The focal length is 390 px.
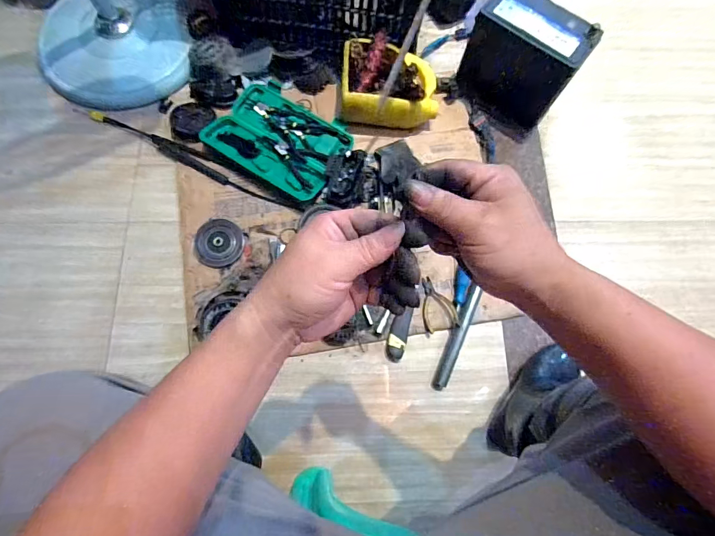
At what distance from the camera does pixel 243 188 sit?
34.37 inches

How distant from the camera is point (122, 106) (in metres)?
0.933

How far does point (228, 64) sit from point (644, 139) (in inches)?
43.03

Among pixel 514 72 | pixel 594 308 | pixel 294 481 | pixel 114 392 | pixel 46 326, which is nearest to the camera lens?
pixel 594 308

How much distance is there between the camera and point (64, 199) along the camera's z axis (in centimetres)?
86.7

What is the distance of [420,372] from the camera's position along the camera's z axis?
0.779 meters

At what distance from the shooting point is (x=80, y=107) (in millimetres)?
925

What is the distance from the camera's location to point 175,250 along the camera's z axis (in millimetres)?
840

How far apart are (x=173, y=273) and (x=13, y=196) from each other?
414 mm

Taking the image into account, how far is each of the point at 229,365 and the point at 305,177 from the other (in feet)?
2.130

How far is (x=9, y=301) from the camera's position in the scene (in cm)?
78.7

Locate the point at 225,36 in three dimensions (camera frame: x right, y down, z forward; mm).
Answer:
(-312, -548, 919)

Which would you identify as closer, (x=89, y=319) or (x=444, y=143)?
(x=89, y=319)

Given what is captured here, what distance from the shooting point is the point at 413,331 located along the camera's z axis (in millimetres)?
792

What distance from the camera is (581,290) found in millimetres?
259

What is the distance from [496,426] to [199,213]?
75.9cm

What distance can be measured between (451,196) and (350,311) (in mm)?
117

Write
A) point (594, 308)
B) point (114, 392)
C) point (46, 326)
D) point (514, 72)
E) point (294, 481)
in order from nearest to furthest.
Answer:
1. point (594, 308)
2. point (114, 392)
3. point (294, 481)
4. point (46, 326)
5. point (514, 72)

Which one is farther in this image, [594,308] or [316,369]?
[316,369]

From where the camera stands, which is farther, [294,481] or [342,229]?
[294,481]

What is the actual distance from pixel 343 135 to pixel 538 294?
72.9cm

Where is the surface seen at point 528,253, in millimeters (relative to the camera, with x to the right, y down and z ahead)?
(113, -10, 255)

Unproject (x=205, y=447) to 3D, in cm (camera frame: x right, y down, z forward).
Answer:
(-10.1, 11.9, 25.6)
